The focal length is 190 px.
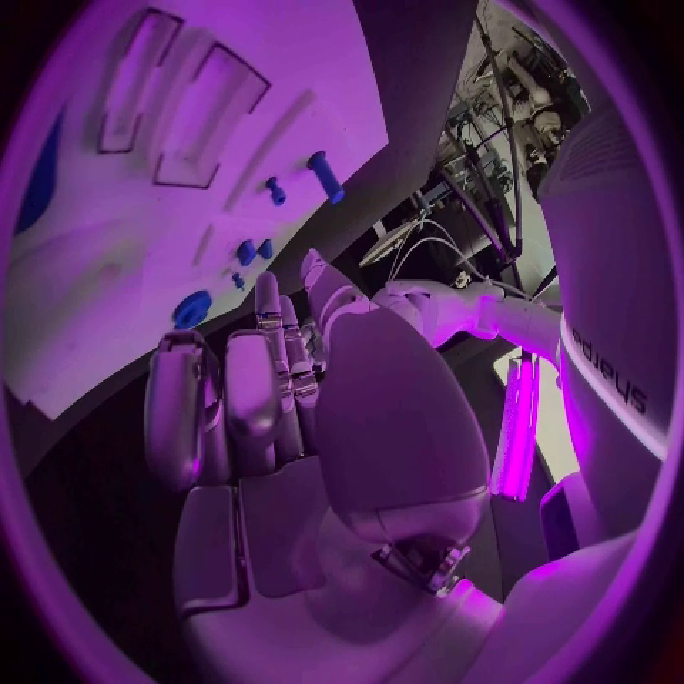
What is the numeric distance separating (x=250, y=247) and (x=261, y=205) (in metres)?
0.050

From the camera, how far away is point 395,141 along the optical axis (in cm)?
21.9

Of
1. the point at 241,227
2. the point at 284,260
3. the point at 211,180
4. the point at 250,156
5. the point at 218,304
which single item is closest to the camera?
the point at 211,180

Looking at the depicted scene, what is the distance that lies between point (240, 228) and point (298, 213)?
3.63 inches

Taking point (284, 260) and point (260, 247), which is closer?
point (260, 247)

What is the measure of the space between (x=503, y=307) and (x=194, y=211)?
0.570 metres

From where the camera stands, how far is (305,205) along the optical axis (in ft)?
0.782

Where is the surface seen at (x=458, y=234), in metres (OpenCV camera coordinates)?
(0.878, -0.620, 1.146)

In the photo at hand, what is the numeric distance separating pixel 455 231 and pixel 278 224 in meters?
1.408

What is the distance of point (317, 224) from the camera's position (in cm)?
33.9

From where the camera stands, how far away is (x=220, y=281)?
25.0 centimetres

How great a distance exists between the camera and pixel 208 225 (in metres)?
0.144

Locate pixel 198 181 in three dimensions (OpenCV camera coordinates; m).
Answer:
(-0.084, -0.078, 0.083)

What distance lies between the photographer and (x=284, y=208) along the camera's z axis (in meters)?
0.208

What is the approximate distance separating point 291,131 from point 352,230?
45.1 centimetres

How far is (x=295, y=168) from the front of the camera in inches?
6.16

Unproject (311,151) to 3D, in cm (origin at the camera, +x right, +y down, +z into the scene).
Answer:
(-2.4, -14.4, 14.8)

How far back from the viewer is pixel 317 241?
42.7 cm

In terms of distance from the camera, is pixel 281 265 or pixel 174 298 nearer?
pixel 174 298

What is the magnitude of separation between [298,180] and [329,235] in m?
0.287

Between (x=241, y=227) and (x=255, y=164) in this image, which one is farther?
(x=241, y=227)

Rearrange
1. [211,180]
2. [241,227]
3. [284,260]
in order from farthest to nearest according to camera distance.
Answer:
[284,260], [241,227], [211,180]

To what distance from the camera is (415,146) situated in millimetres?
256
